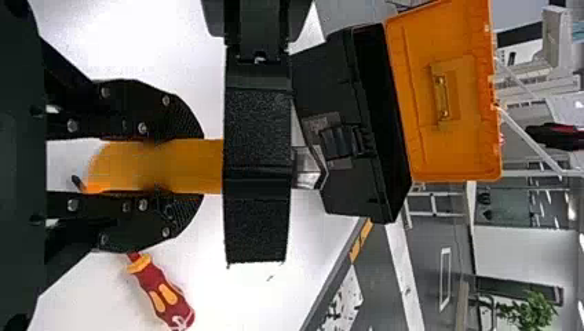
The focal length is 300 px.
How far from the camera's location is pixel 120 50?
0.32 m

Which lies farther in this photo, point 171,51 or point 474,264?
point 474,264

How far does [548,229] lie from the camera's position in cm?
725.0

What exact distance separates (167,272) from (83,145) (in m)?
0.17

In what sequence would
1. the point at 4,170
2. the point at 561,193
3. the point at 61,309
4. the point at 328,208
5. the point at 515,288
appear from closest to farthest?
the point at 4,170, the point at 61,309, the point at 328,208, the point at 561,193, the point at 515,288

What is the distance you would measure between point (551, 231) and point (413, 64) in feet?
29.81

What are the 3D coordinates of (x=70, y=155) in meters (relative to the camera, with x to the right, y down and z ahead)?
(-0.208, -0.008, 0.274)

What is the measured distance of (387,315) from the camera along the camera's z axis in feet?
10.10

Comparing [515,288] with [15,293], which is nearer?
[15,293]

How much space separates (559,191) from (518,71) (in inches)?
283.01

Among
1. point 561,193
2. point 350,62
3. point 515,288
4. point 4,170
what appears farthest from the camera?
point 515,288

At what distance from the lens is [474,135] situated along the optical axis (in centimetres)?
62.7

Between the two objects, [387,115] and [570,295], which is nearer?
[387,115]

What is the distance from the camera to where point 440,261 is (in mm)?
5328

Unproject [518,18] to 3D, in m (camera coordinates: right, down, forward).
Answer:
(2.894, -1.898, 3.868)

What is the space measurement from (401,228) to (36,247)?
3835 millimetres

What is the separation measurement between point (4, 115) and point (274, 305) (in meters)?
0.48

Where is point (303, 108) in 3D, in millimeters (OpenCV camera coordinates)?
(13, -105, 563)

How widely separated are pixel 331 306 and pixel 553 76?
1.91m

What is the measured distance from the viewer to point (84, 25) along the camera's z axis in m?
0.29

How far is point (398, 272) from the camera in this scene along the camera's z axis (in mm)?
3428

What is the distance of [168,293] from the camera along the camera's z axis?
31.5 centimetres

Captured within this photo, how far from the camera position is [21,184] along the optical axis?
3.48 inches
